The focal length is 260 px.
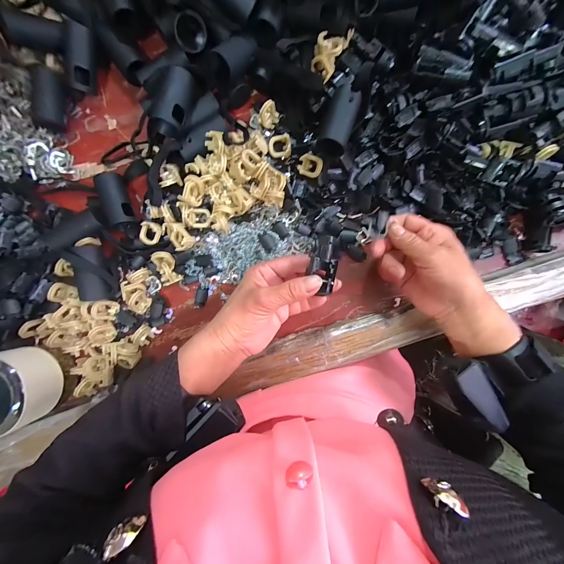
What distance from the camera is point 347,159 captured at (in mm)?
291

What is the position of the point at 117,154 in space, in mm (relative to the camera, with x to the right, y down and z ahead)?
(-203, -157, 314)

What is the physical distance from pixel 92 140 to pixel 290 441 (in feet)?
1.297

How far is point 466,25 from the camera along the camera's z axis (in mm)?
245

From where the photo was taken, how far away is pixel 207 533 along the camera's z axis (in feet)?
0.386

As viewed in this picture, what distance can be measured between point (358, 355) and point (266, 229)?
0.589 feet

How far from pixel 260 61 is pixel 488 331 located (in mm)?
361

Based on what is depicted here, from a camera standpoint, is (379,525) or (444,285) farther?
(444,285)

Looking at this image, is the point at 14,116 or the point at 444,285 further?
the point at 14,116

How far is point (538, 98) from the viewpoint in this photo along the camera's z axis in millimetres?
236

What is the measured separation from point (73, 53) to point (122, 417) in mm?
379

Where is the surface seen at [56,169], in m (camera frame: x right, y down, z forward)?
(-0.273, -0.136, 0.309)

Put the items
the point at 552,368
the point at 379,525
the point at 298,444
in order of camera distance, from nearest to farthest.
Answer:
the point at 379,525
the point at 298,444
the point at 552,368

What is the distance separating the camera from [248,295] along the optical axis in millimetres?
219

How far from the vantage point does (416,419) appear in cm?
26.9

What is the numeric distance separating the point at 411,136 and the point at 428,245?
0.406 ft

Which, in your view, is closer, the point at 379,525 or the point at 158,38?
the point at 379,525

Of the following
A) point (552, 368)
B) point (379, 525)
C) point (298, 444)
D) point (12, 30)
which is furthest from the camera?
point (12, 30)

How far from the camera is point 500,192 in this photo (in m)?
0.281

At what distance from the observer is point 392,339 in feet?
0.962

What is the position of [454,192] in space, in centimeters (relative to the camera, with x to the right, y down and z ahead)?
(19.5, -10.1, 28.8)

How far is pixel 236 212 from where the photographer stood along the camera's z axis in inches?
11.49

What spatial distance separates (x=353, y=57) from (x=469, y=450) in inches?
17.95
